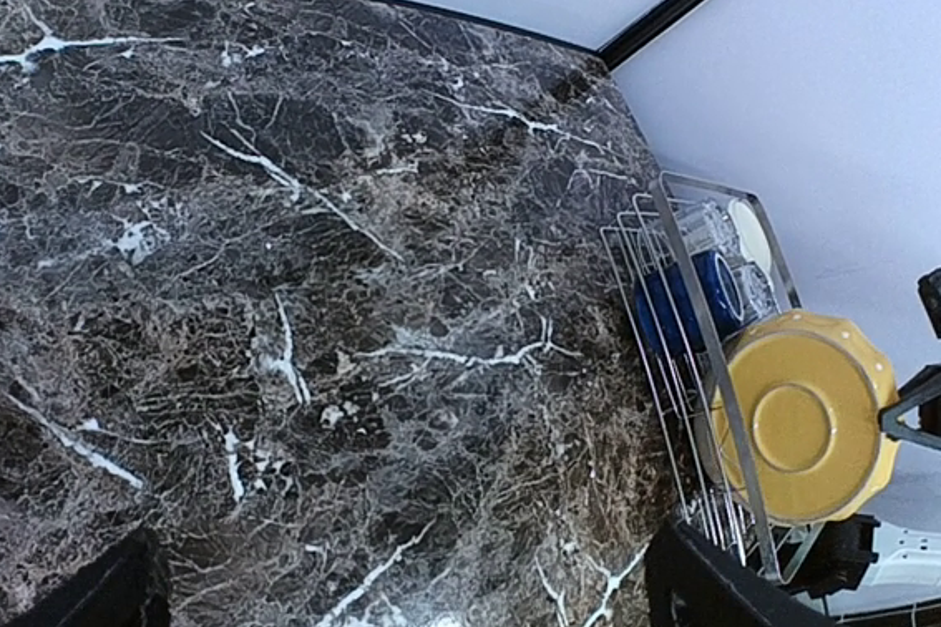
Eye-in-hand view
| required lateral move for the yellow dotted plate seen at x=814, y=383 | Right. |
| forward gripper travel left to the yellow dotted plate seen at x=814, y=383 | 9.4 inches. |
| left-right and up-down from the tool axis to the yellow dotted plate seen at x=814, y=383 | Right by 13.3 inches; down by 6.1 inches. |
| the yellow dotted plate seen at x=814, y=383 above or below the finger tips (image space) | Above. |
